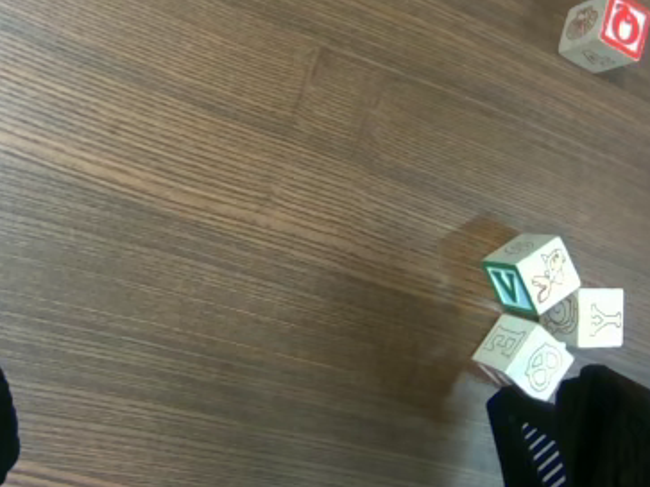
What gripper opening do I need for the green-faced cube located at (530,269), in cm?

4.0 cm

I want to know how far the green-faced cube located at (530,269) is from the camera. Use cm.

28.4 cm

